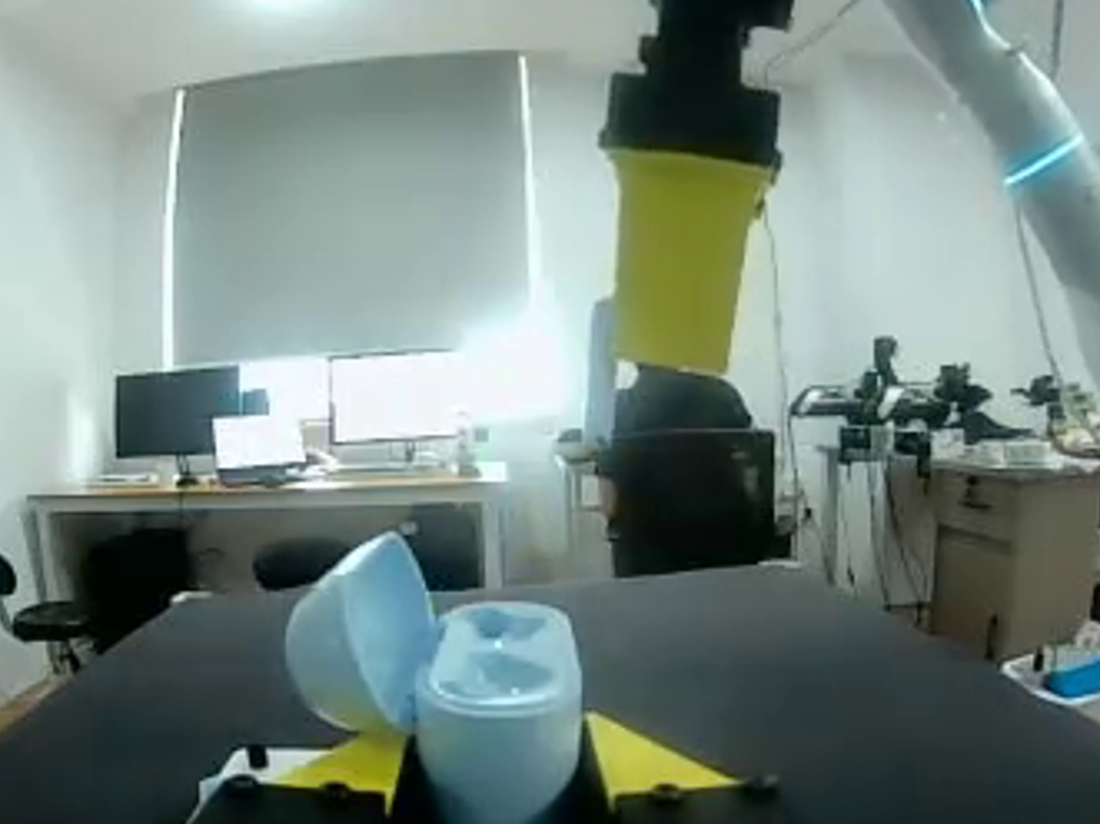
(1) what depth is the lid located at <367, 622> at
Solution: 11 centimetres.
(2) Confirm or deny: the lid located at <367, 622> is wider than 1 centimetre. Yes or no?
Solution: Yes.
